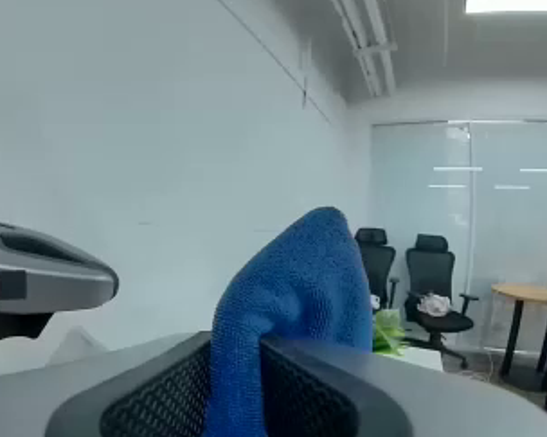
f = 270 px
**Question:** In this image, is point column 224, row 214 over 0.7 meters away from the camera? Return a boolean.
**Answer:** true

**Question:** Find the distance between point column 188, row 191 and the camera. Answer in a sentence.
**Answer:** It's roughly 1.04 meters from the lens.

**Question:** how far apart point column 188, row 191 and point column 407, row 115
Tell me briefly.
**Answer:** Around 2.74 meters.

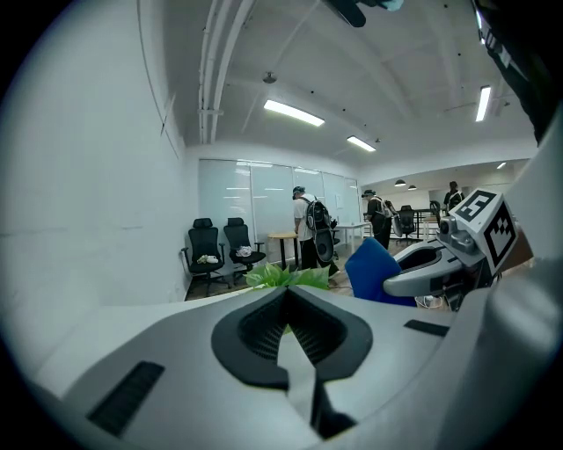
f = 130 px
**Question:** In this image, is point column 261, row 196 over 5 meters away from the camera? Return a boolean.
**Answer:** false

**Question:** Find the distance between point column 288, row 220 and the camera. Answer in a sentence.
**Answer:** It's roughly 3.21 meters from the lens.

**Question:** how far apart point column 261, row 196 and point column 223, row 182
Tell me briefly.
**Answer:** Around 0.86 meters.

